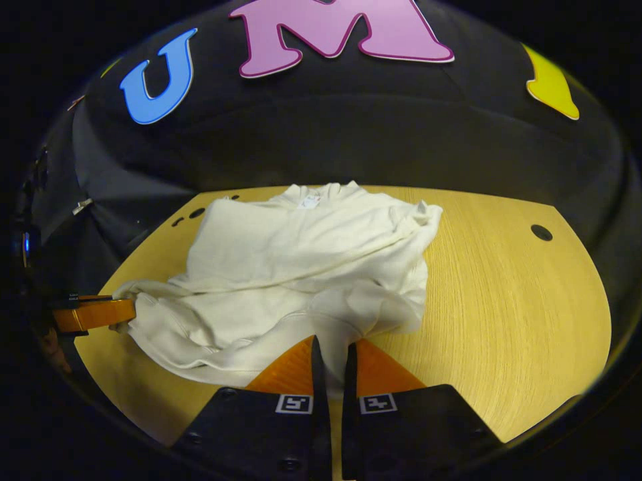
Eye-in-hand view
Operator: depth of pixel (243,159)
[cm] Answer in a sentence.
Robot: Pixel (243,159) is at a depth of 49.0 cm.
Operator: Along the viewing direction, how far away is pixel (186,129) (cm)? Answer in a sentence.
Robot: Pixel (186,129) sits 39.7 cm from the camera.
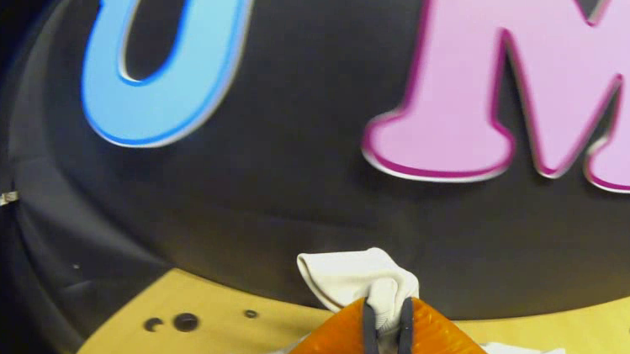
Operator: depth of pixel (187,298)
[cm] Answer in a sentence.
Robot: Pixel (187,298) is at a depth of 42.3 cm.
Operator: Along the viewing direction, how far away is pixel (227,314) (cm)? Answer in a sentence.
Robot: Pixel (227,314) sits 39.6 cm from the camera.
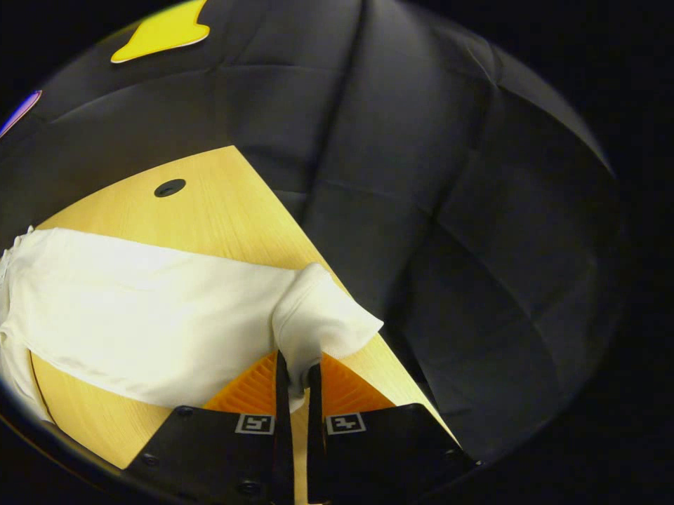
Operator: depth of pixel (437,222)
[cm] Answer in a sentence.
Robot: Pixel (437,222) is at a depth of 48.7 cm.
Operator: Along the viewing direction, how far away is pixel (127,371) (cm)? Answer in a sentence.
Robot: Pixel (127,371) sits 9.5 cm from the camera.
